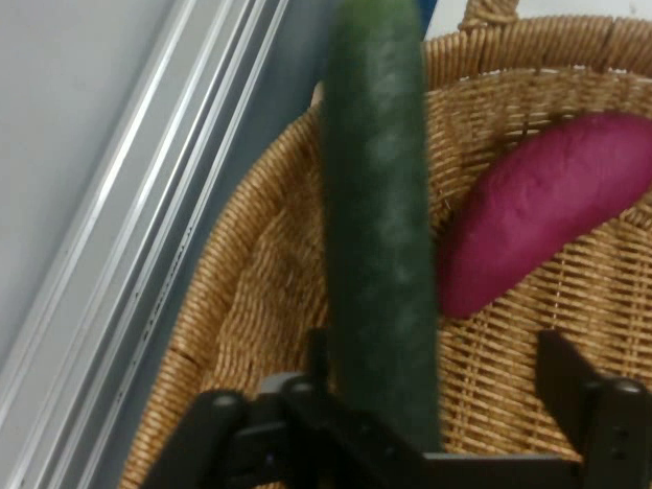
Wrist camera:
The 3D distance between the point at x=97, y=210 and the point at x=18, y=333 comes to 3.1 inches.
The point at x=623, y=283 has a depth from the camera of 10.6 inches.
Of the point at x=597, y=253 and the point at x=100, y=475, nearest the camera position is the point at x=597, y=253.
